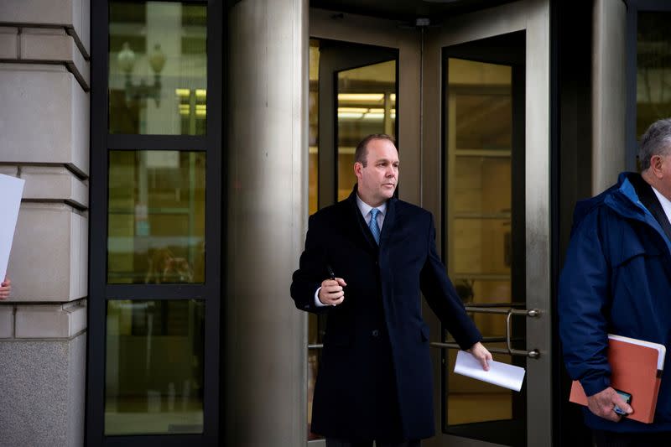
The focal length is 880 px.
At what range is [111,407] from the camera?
5.26m

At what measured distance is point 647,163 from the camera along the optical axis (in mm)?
3221

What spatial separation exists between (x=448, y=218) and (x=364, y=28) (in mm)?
1327

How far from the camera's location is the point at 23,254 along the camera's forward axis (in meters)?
4.58

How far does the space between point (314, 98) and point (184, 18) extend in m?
0.94

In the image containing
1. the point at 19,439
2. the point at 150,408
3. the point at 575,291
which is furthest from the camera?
the point at 150,408

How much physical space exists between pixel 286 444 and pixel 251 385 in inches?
16.3

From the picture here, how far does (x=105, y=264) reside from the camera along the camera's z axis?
17.0 ft

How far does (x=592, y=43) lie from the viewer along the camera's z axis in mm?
5152

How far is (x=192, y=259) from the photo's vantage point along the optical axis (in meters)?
5.36

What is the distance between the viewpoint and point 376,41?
18.3 feet

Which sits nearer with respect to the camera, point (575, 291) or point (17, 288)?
point (575, 291)

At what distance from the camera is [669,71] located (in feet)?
18.2

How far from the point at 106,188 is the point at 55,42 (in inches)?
38.2

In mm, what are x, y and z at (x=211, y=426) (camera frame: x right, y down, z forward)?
(-742, 1217, 5254)

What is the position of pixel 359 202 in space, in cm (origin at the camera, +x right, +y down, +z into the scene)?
(10, -9, 378)

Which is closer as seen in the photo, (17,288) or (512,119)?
(17,288)

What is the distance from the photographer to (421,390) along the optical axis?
358cm

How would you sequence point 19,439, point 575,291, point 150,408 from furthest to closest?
1. point 150,408
2. point 19,439
3. point 575,291

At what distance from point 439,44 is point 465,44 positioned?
0.55 feet

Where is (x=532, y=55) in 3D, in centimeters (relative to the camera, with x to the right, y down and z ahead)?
(119, -101, 529)

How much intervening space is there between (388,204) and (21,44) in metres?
2.22

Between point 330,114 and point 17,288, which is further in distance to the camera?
point 330,114
